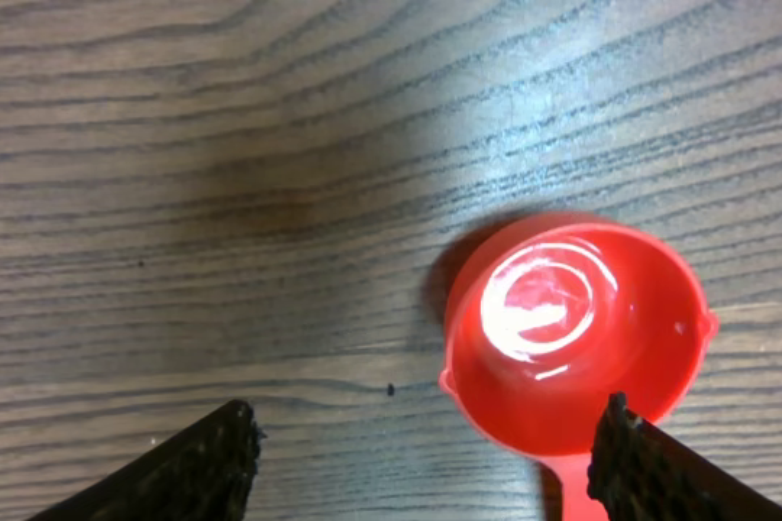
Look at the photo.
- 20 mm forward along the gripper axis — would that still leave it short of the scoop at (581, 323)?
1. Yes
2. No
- 1.
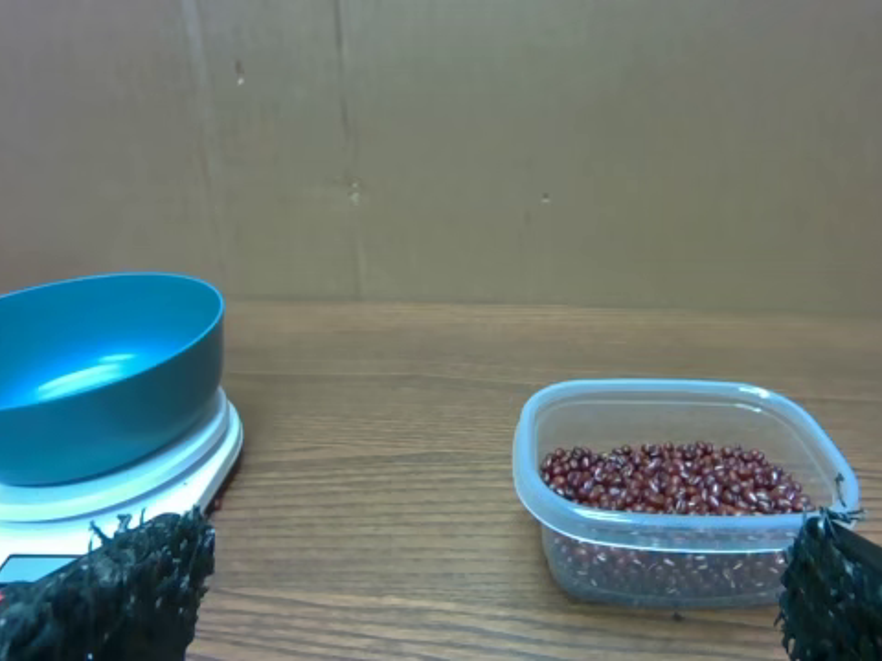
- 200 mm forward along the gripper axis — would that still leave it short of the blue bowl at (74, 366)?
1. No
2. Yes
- 2.
